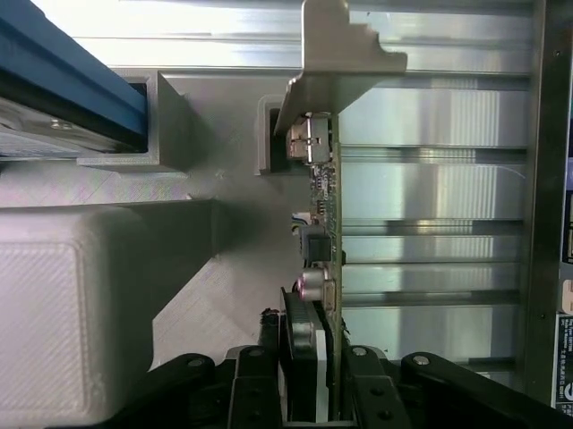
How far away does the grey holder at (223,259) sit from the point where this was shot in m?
0.185 metres.
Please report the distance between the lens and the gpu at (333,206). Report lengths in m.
0.109 metres.
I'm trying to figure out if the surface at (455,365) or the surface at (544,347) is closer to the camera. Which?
The surface at (455,365).
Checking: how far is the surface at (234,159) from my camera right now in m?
0.182 metres.
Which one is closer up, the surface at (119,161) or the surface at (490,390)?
The surface at (490,390).
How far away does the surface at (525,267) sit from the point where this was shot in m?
0.185 metres.
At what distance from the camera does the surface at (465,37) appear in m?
0.187 metres.
